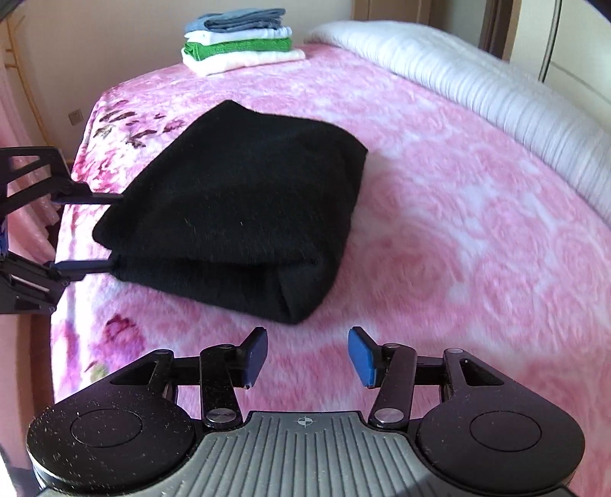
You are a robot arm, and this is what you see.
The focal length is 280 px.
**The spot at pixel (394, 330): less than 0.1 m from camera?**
nope

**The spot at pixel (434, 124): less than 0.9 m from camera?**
yep

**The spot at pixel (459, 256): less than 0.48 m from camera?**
yep

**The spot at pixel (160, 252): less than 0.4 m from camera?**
yep

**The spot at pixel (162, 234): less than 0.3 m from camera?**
yep

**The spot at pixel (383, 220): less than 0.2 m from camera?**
nope

